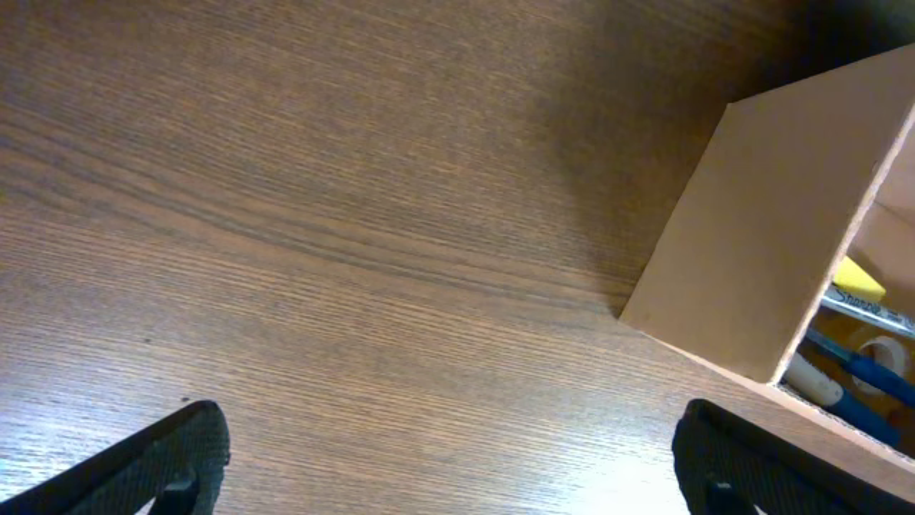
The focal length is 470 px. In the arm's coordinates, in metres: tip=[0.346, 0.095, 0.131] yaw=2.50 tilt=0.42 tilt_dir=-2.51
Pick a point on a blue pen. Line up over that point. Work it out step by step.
Blue pen: at (859, 365)
Where the gripper would land: (421, 308)
Gap right in the picture ≈ 0.232 m
Gap up in the picture ≈ -0.030 m
Picture right, in the arm's axes = (cos(yaw), sin(yaw)) = (cos(2.50), sin(2.50)) = (-0.801, 0.598)
Picture up, in the arm's axes = (-sin(yaw), cos(yaw)) = (-0.598, -0.801)
Move = gap right · picture right + gap up · picture up = 0.232 · (-0.801, 0.598) + (-0.030) · (-0.598, -0.801) = (-0.168, 0.163) m
Target = tip + move = (0.346, 0.095) + (-0.168, 0.163) = (0.178, 0.258) m
Length of the move = √((-0.168)² + 0.163²) = 0.234 m
Lined up before the move (within 0.02 m)? 0.234 ≥ 0.02, so no
